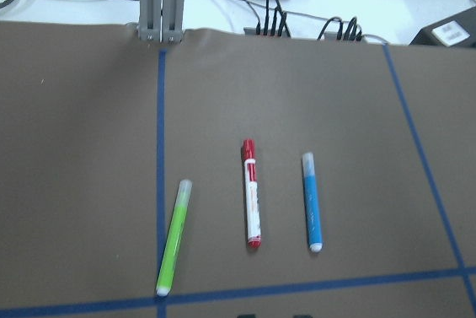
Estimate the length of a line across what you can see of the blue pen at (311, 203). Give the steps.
Actual span ≈ 14.5 cm
Edges: (306, 153), (316, 252)
Span in the image = sqrt((316 - 306)^2 + (252 - 153)^2) = 100 px
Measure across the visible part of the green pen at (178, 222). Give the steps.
Actual span ≈ 14.4 cm
Edges: (161, 295), (188, 180)
Span in the image = sqrt((188 - 161)^2 + (295 - 180)^2) = 118 px
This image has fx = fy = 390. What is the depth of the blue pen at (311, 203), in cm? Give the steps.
Distance = focal length * actual span / span in the image = 390 * 14.5 / 100 = 56.5 cm
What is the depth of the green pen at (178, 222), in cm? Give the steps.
Distance = focal length * actual span / span in the image = 390 * 14.4 / 118 = 47.6 cm
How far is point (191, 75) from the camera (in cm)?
62.7
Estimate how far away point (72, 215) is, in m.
0.467
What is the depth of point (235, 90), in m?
0.632
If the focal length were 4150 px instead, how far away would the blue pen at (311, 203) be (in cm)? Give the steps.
Distance = focal length * actual span / span in the image = 4150 * 14.5 / 100 = 601.8 cm
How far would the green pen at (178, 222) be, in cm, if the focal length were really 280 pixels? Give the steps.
Distance = focal length * actual span / span in the image = 280 * 14.4 / 118 = 34.2 cm
